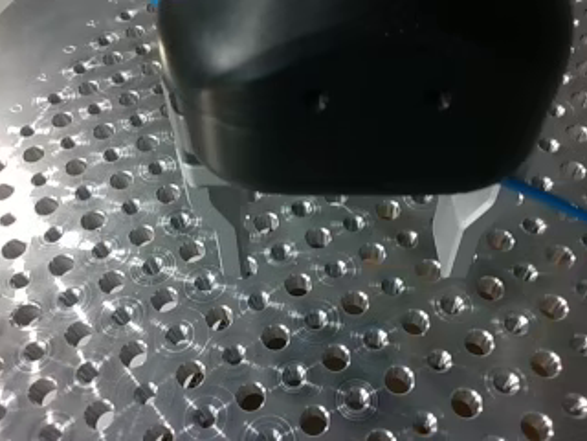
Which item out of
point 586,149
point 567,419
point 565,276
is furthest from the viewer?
point 586,149

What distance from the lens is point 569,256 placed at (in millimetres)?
191

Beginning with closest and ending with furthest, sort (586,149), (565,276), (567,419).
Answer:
(567,419)
(565,276)
(586,149)

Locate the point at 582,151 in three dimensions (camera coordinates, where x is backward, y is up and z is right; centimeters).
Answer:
(-21.6, 2.7, 11.2)

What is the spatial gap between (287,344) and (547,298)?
8.7cm

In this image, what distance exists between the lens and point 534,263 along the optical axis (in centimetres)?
18.9

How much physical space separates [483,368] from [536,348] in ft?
0.062

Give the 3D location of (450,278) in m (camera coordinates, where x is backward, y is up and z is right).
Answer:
(-0.187, -0.020, 0.053)

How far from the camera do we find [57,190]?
21.7 cm

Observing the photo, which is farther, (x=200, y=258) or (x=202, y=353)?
(x=200, y=258)

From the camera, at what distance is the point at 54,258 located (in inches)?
7.86

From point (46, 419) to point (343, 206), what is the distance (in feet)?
0.392

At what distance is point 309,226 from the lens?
202mm

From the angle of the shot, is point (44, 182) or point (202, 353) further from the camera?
point (44, 182)

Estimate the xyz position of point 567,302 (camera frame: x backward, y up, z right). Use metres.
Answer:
(-0.180, -0.027, 0.089)

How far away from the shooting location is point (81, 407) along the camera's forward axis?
169mm

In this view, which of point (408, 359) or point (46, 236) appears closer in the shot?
point (408, 359)

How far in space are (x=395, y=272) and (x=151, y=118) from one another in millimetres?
122

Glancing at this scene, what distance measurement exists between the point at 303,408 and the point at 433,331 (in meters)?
0.048

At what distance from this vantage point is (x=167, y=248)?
0.200 meters

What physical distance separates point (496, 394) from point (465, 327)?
22 millimetres

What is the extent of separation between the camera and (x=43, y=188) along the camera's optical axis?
8.60 inches

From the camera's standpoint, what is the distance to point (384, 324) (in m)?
0.179
